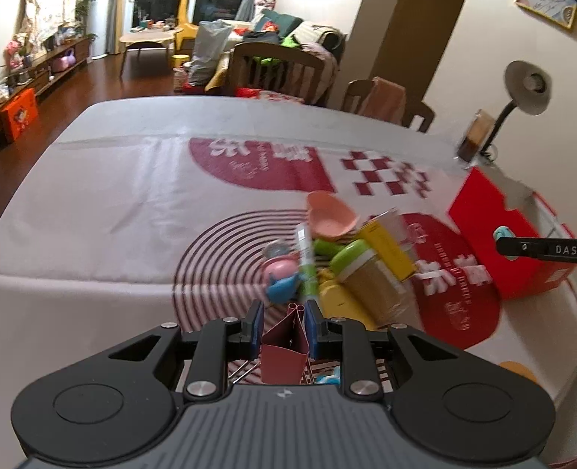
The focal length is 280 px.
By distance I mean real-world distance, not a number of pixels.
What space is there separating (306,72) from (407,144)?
37.97 inches

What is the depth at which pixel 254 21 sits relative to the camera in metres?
3.182

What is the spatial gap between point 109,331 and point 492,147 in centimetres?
108.7

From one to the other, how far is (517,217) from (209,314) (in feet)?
1.383

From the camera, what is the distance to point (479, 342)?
0.896ft

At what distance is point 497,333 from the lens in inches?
11.39

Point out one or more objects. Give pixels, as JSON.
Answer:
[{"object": "dark red binder clip", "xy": [285, 351]}]

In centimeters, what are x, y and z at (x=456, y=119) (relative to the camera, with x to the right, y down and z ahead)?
(74.6, -51.3, 99.6)

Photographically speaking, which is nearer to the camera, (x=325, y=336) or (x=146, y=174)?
(x=325, y=336)

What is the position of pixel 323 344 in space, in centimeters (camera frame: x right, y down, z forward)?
(1.3, 4.0, 9.6)

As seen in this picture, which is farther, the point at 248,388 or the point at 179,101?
the point at 179,101

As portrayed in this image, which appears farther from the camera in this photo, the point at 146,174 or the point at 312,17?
the point at 312,17

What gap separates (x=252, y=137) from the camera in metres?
0.459

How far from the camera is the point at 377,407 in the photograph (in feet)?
0.170

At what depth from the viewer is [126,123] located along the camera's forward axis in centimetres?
41.5

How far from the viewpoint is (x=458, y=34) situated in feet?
2.806

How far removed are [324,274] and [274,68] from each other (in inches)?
68.47

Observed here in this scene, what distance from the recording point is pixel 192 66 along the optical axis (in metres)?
2.076
